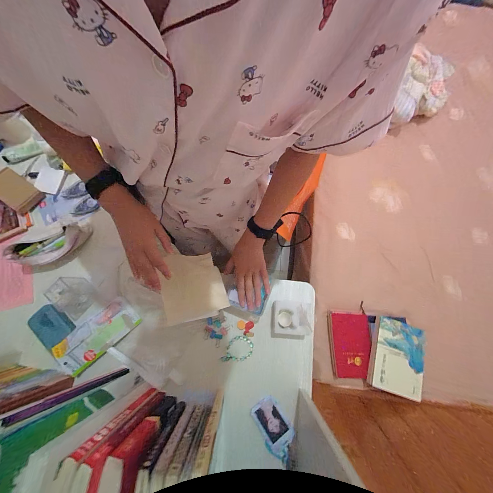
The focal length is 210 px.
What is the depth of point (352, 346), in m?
0.749
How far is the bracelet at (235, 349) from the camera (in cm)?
55.3
